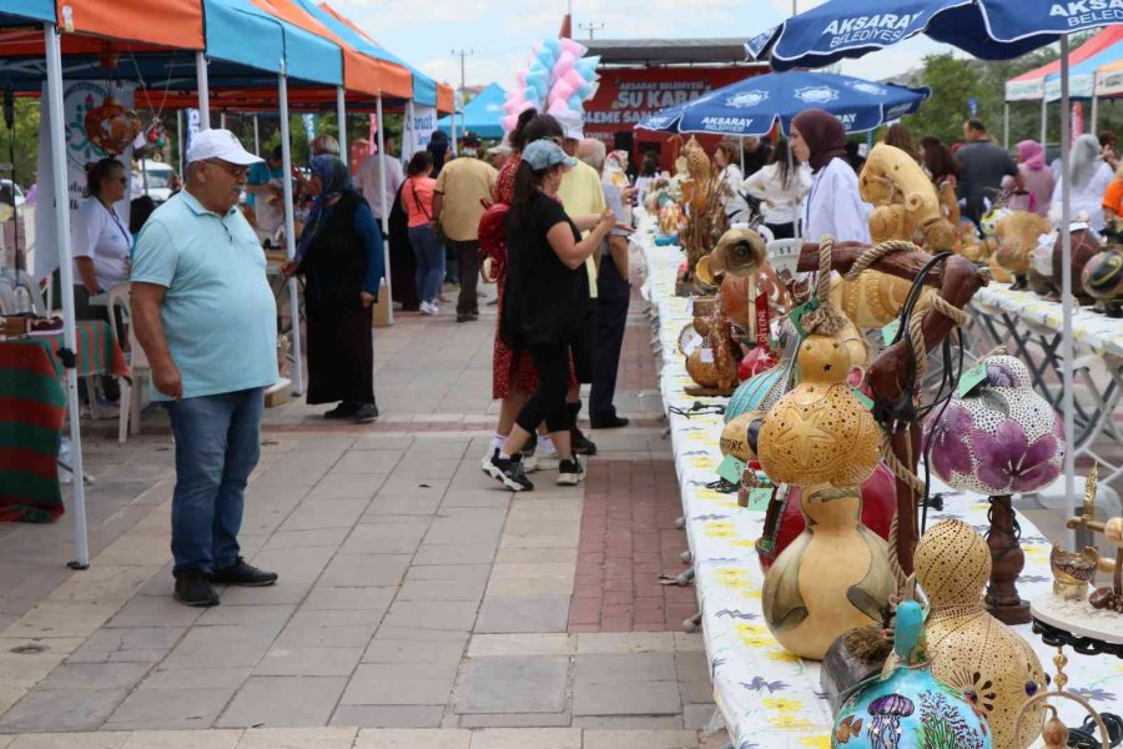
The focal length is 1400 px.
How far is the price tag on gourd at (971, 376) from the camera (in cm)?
278.7
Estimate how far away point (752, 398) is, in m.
3.78
